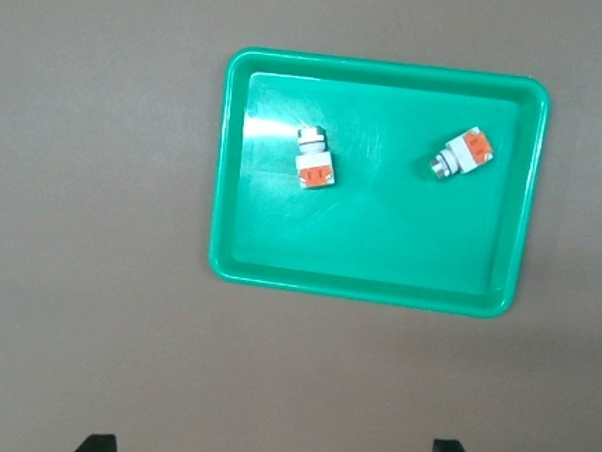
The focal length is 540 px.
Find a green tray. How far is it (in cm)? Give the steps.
Pixel: (391, 234)
Opposite edges: (218, 163), (530, 200)
Size in the image = √((530 - 218)² + (200 - 163)²) = 314 px
Physical size ≈ 33.6 cm
Depth = focal length × physical size / size in the image = 540 × 33.6 / 314 = 57.8 cm
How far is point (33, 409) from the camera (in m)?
0.68
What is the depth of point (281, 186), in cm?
60.4
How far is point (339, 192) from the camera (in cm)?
59.9
